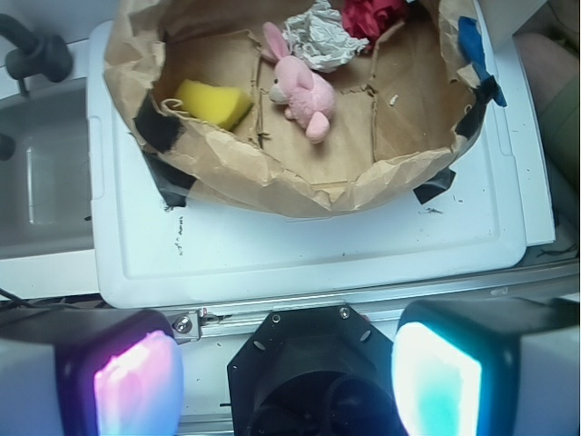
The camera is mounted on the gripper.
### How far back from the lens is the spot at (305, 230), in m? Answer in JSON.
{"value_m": 0.282}

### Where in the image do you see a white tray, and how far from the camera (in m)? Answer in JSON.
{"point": [317, 260], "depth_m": 0.280}

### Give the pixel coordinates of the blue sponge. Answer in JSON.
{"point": null}

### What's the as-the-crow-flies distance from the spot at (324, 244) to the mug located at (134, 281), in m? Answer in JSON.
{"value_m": null}

